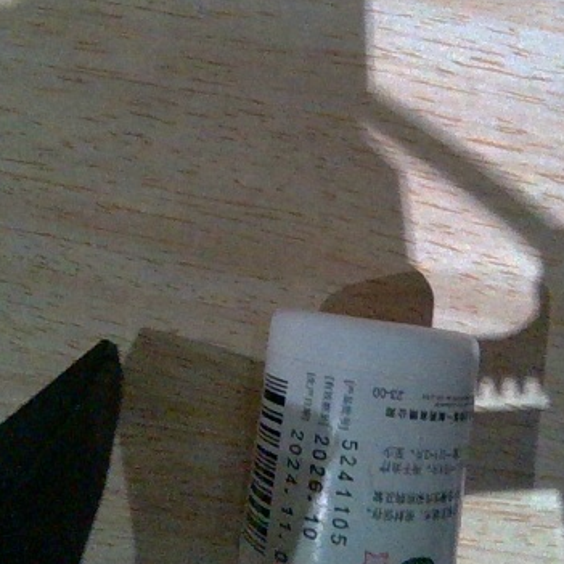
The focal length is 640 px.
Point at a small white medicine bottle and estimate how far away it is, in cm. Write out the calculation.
Pixel: (359, 468)
Edge pixels: (254, 453), (464, 477)
Span in the image = √((464 - 254)² + (477 - 453)²) = 211 px
True span ≈ 2.9 cm
Distance from the camera = focal length · true span / span in the image = 640 · 2.9 / 211 = 8.8 cm
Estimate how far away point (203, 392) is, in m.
0.104
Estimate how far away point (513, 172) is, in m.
0.114
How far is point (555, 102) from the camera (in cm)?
11.6
